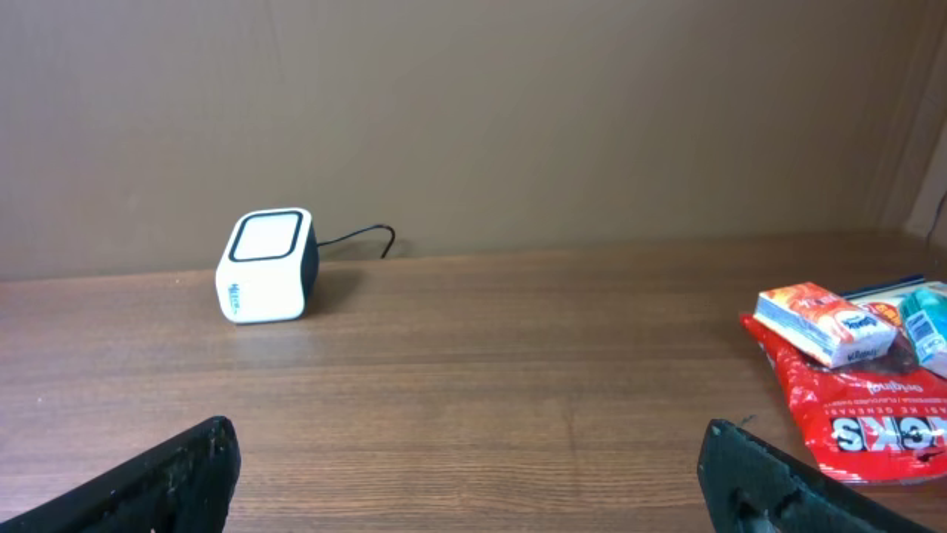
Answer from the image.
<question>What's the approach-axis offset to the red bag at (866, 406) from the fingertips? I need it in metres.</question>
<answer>About 0.169 metres</answer>
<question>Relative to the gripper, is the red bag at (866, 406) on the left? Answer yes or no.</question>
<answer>No</answer>
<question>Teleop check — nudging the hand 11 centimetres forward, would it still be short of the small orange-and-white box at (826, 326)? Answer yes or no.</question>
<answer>Yes</answer>
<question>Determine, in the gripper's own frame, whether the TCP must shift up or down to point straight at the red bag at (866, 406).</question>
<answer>Down</answer>
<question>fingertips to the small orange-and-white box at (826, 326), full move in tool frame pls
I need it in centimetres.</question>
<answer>Right: 25.7 centimetres; down: 11.2 centimetres; forward: 22.4 centimetres</answer>
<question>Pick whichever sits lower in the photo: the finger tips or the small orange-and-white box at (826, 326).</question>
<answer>The finger tips</answer>
